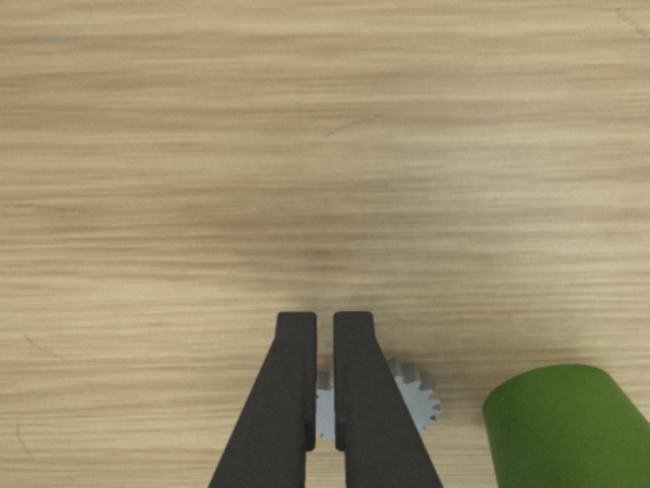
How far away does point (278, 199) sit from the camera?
3.92 inches

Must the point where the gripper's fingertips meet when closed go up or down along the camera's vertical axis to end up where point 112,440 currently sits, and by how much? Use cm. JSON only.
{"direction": "down", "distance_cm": 6.2}

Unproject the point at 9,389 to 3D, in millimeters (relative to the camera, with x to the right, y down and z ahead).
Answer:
(-116, 54, 149)

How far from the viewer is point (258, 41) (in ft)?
0.254

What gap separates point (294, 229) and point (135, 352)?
7.5 cm

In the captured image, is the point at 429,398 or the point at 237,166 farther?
the point at 429,398

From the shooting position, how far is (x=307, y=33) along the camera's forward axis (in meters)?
0.077

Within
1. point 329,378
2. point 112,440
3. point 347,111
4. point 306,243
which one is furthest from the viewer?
point 112,440

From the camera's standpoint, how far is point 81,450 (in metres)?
0.179

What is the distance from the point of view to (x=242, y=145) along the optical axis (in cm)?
9.1

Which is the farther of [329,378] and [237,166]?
[329,378]

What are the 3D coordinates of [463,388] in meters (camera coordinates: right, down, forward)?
(0.052, 0.055, 0.152)

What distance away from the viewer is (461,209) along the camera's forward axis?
10.2 cm

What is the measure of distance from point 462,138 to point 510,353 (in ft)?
0.279

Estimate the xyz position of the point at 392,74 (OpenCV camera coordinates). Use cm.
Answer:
(1.4, -3.4, 8.2)

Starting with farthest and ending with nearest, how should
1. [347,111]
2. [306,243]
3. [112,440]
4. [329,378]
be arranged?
[112,440] → [329,378] → [306,243] → [347,111]

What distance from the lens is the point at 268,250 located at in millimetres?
110

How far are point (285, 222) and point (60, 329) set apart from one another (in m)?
0.085

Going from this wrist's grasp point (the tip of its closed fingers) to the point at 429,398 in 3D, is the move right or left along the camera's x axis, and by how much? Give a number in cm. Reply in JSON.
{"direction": "right", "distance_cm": 3.7}

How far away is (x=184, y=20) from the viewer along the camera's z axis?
0.075 m

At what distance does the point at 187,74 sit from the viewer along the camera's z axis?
81 millimetres

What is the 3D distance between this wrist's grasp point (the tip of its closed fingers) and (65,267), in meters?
0.074

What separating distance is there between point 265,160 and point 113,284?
6.1cm

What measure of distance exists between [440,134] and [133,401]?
145 millimetres

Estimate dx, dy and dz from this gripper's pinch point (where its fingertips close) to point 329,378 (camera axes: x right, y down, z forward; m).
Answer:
(0.002, 0.025, 0.035)

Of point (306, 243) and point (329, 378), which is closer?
point (306, 243)

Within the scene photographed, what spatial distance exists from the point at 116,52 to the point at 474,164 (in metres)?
0.079
